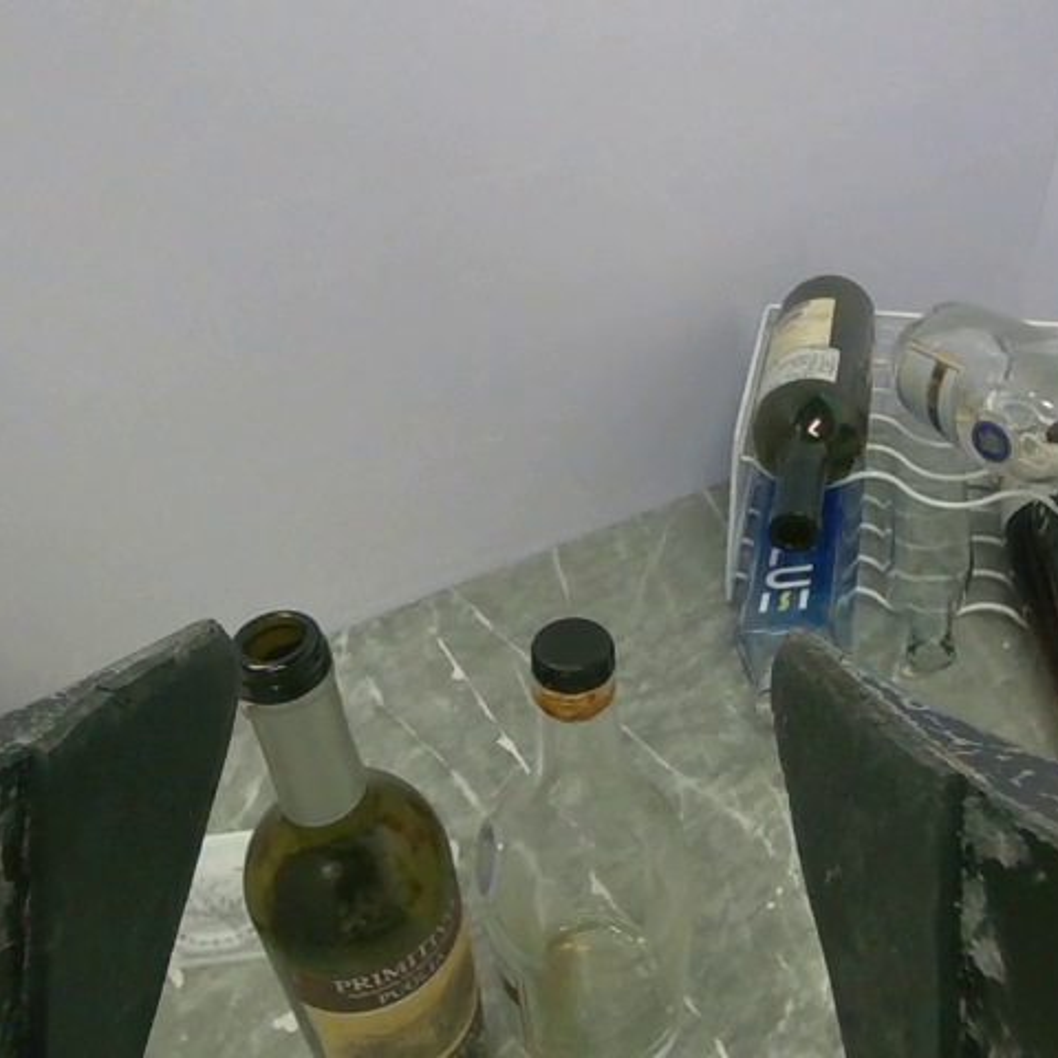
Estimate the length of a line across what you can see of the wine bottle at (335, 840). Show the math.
True size ≈ 6.5 cm
Opposite edges: (249, 859), (436, 819)
Size in pixels = √((436 - 249)² + (859 - 819)²) = 191 px
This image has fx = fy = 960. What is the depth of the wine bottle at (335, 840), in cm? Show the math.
Distance = focal length × true size / size in pixels = 960 × 6.5 / 191 = 32.7 cm
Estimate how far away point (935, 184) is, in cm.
78.5
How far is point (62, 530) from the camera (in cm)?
58.8
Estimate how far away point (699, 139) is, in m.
0.661
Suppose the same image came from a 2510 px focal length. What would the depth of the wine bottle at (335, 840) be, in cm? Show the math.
Distance = focal length × true size / size in pixels = 2510 × 6.5 / 191 = 85.4 cm
